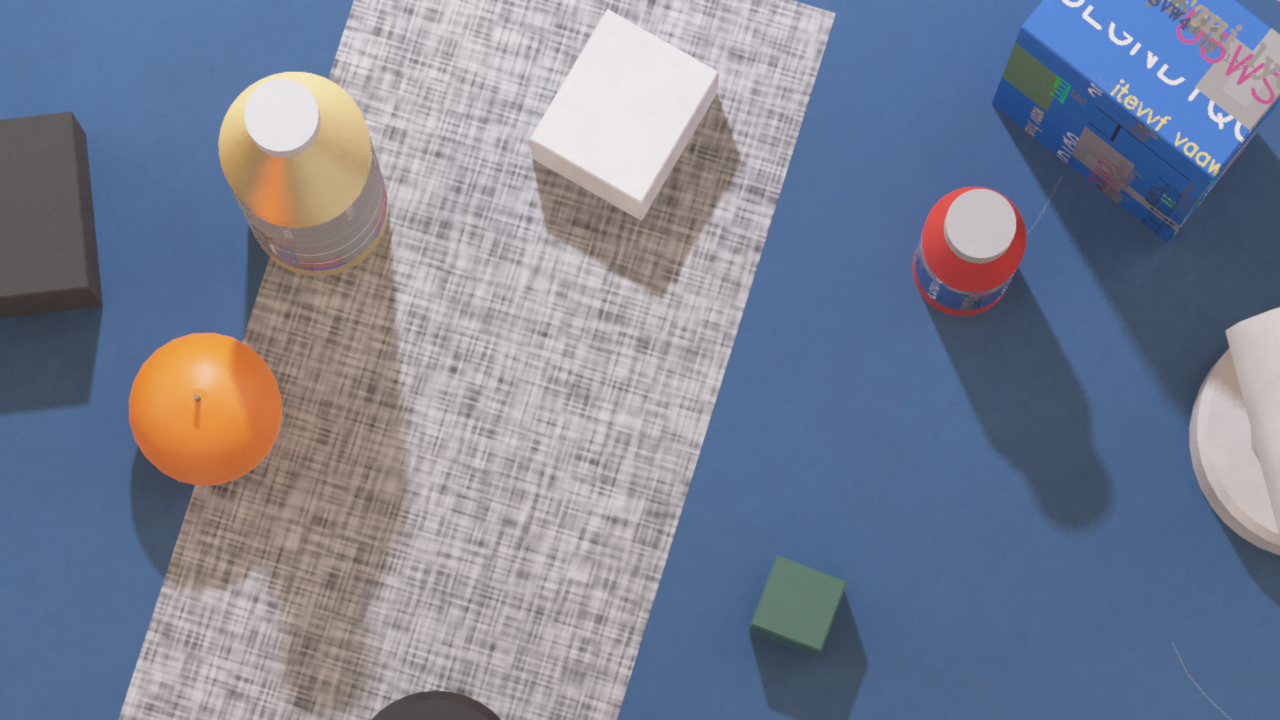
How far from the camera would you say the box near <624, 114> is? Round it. The camera is 6 feet from the box near <624, 114>.
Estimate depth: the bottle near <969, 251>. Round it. I'd estimate 6 feet.
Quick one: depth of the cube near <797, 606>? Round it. The camera is 6 feet from the cube near <797, 606>.
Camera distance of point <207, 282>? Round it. Roughly 6 feet from the viewpoint.
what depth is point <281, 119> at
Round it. 6 feet.
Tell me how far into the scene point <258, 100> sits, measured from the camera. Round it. 6 feet.
